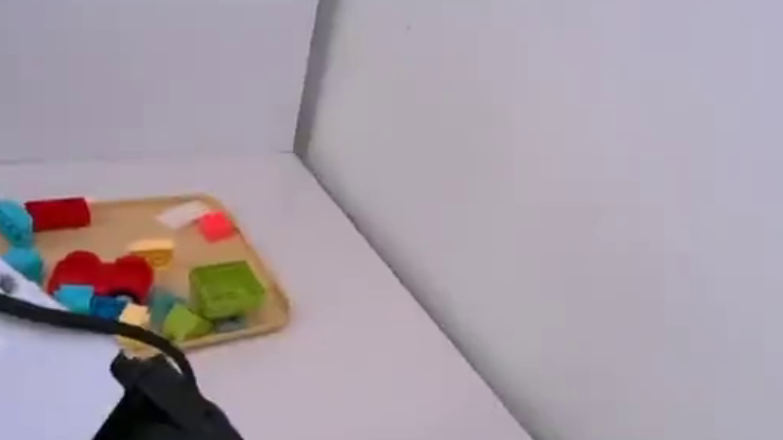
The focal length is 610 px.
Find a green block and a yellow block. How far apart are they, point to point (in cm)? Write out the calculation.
Green block: pixel (225, 290), depth ~ 63.4 cm
Yellow block: pixel (155, 251), depth ~ 67.4 cm
Difference in the image plane ~ 9.8 cm
Depth difference = 67.4 - 63.4 = 4.0 cm
Total distance = sqrt(difference in the image plane**2 + depth difference**2) = sqrt(9.8**2 + 4.0**2) = 10.6 cm
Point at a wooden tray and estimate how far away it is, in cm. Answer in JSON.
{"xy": [121, 222], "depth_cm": 74.3}
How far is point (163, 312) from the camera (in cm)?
62.3
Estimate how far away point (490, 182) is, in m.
0.678
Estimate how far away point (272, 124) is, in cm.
96.8
